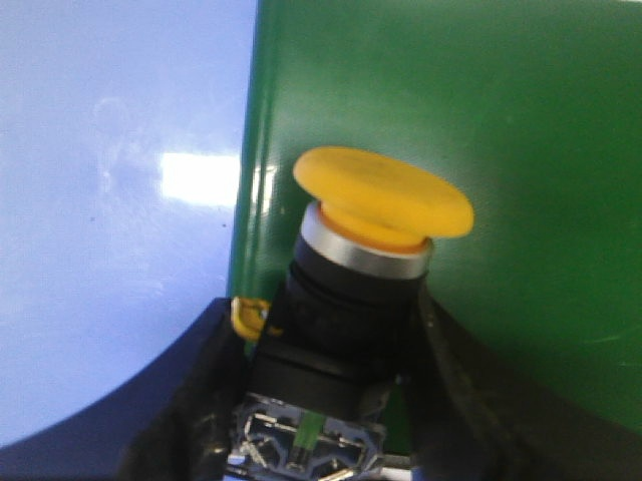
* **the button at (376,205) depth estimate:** 11 cm
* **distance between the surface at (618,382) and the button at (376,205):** 11 cm
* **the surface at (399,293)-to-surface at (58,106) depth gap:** 11 cm
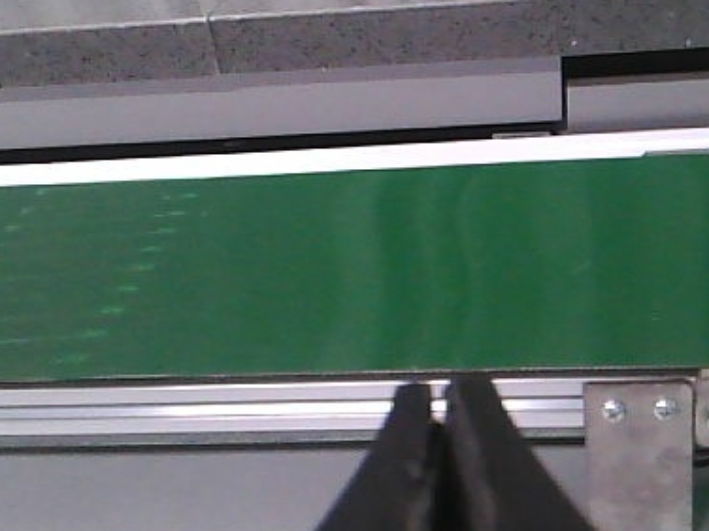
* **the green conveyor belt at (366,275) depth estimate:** 36 cm
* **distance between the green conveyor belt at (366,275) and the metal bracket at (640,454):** 12 cm
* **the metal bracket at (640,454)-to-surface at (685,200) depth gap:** 7 cm
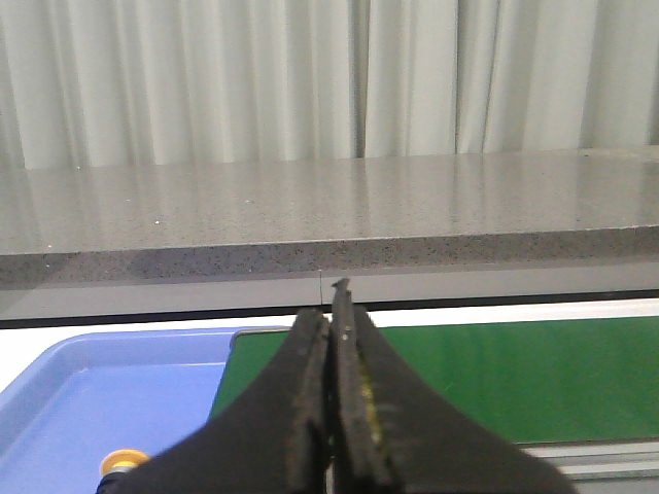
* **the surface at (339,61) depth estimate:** 112 cm
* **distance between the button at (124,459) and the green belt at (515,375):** 28 cm
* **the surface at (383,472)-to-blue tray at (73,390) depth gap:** 42 cm
